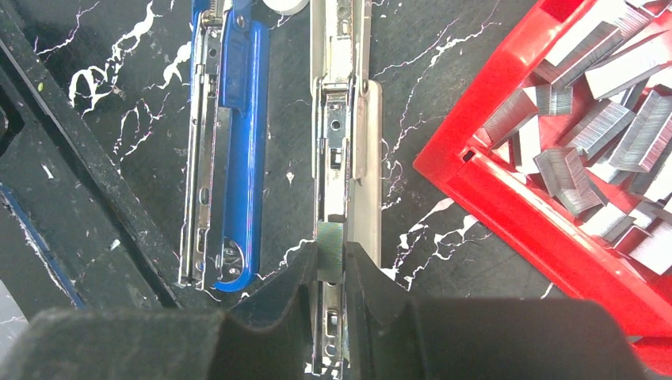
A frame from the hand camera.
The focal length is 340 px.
Give me the depth of pixel (470, 56). [mm] -> 158 millimetres
Give me the depth of pixel (554, 179). [mm] -> 145 millimetres
Give me the depth of pixel (642, 255). [mm] -> 140 millimetres
Give me the depth of pixel (523, 134). [mm] -> 142 millimetres
Give me the depth of pixel (267, 189). [mm] -> 196 millimetres
Give me the depth of pixel (3, 139). [mm] -> 250 millimetres
